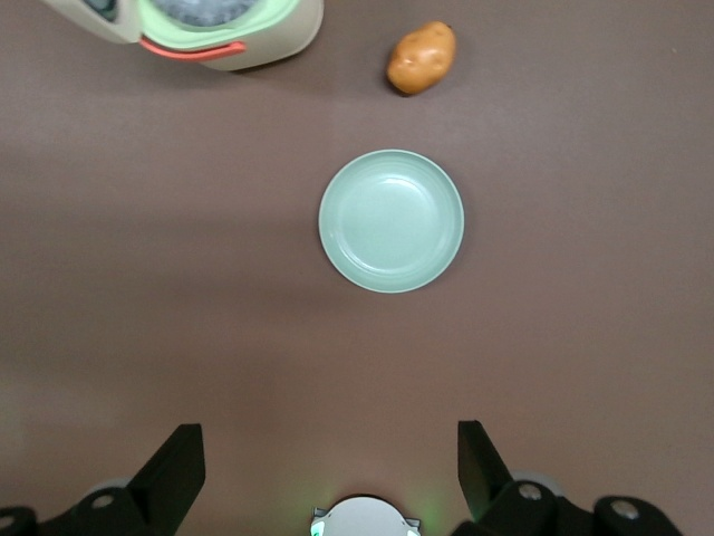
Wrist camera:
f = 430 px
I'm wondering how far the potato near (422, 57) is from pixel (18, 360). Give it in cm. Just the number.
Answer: 78.1
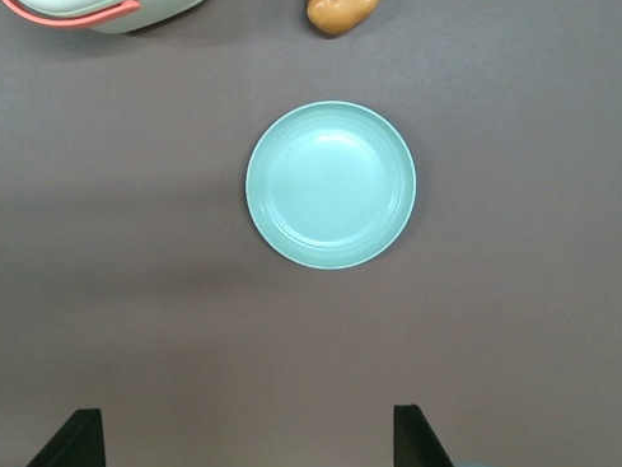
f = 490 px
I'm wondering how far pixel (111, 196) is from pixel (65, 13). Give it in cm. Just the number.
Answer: 23.5
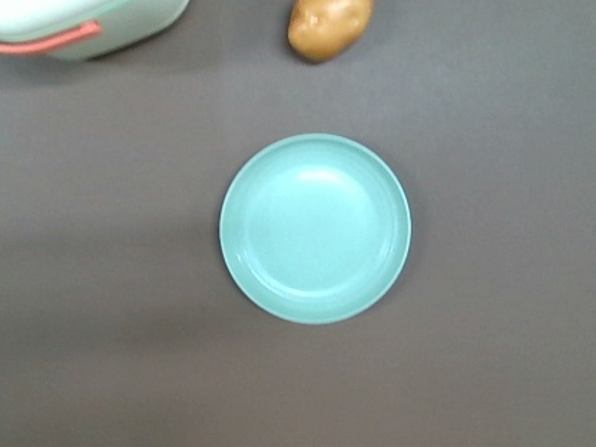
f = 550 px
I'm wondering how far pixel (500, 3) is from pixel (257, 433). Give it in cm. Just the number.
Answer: 52.7
